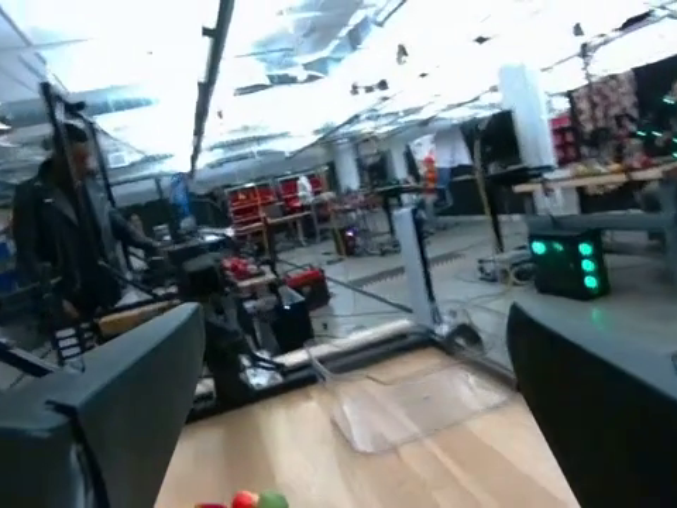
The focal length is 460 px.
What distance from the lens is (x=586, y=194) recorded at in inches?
149.05

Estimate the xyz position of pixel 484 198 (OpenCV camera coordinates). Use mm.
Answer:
(1425, -547, 4596)

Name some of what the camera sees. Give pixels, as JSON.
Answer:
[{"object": "person", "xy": [71, 232]}]

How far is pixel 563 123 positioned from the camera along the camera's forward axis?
403.3 centimetres

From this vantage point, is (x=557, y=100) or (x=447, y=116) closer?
(x=557, y=100)

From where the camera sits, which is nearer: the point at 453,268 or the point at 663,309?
the point at 663,309

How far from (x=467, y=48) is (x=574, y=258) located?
2773 mm

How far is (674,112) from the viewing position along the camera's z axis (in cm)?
338.0

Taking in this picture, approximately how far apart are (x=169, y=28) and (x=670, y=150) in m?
4.196

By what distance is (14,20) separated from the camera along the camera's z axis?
3519 millimetres

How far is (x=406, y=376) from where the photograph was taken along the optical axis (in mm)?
741

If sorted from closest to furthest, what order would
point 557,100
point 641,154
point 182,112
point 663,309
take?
point 663,309 → point 641,154 → point 557,100 → point 182,112

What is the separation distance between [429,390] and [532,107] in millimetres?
4251

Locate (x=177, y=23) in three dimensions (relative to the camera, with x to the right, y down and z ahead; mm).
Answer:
(-1463, -2088, 4032)

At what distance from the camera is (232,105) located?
5.117 m

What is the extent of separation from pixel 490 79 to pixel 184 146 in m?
3.497

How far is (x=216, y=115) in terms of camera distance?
508.9 centimetres

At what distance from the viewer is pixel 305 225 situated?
5.285 metres
